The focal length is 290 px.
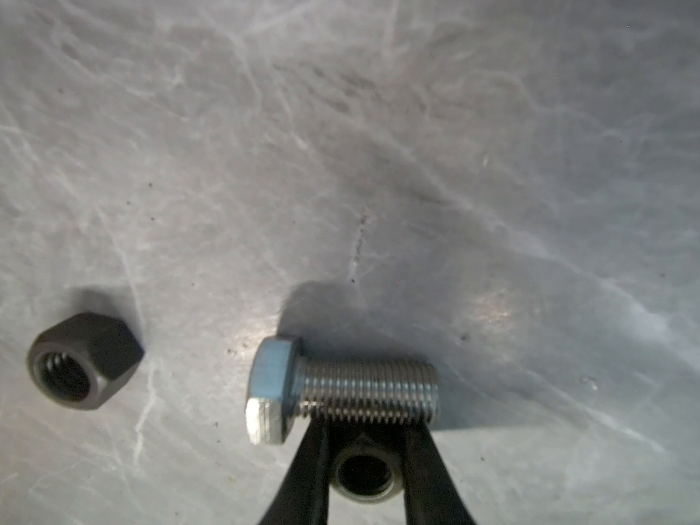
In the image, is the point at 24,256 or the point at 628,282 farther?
the point at 24,256

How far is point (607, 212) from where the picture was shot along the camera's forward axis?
7.0cm

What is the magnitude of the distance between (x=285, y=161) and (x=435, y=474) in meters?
0.078

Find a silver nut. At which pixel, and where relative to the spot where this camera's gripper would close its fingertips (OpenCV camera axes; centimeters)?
[364, 477], offset (0.0, 1.4, -0.3)

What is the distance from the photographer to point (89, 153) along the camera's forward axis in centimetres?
8.3

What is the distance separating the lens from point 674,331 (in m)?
0.077

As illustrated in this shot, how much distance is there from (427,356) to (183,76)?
0.096 m

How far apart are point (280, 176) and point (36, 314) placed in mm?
97

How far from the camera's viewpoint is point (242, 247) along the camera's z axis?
8.6 centimetres

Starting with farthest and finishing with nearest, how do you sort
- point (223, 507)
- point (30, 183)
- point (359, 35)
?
point (223, 507) > point (30, 183) > point (359, 35)

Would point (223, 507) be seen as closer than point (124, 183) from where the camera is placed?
No

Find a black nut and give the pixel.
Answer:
[84, 361]

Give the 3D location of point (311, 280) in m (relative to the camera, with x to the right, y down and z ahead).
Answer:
(-0.011, 0.005, 0.086)

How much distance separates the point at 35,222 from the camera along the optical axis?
93 millimetres

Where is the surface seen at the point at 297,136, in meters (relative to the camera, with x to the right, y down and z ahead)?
(-0.013, -0.030, 0.074)

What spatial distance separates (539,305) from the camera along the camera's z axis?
0.261ft

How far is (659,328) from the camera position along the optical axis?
77 millimetres

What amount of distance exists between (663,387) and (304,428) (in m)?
0.112

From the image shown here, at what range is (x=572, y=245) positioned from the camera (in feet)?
0.240

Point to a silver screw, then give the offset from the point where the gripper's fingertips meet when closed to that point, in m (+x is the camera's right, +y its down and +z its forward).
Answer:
(343, 390), offset (-0.007, -0.015, -0.014)
